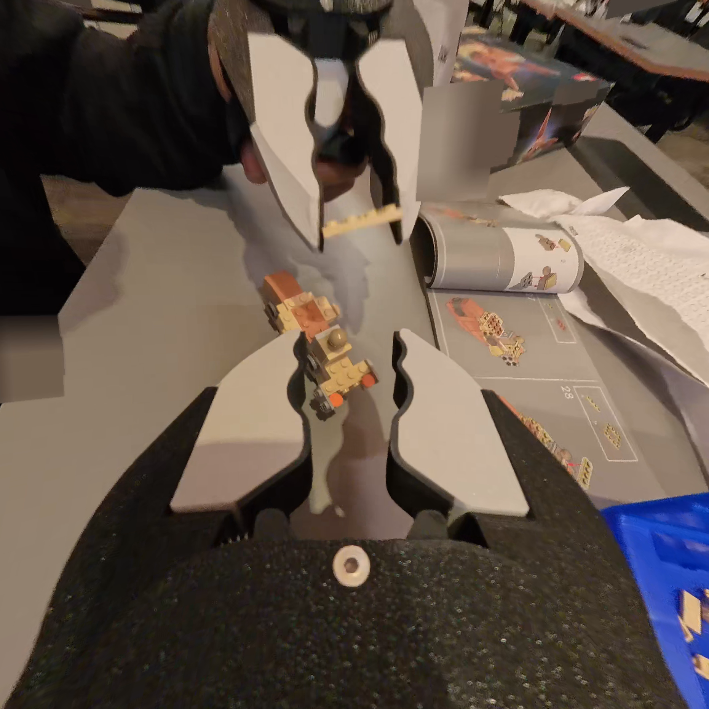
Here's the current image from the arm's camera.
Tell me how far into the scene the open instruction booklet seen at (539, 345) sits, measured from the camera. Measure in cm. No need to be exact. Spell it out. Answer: twenty-five centimetres
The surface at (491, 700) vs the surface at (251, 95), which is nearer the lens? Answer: the surface at (491, 700)
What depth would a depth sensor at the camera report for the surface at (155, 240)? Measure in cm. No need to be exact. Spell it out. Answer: twenty-seven centimetres
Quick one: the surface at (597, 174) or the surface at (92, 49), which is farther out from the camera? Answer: the surface at (597, 174)
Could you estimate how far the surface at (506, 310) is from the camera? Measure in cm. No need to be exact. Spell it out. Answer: twenty-seven centimetres
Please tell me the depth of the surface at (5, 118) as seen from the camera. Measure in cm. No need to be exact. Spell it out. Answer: twenty-three centimetres
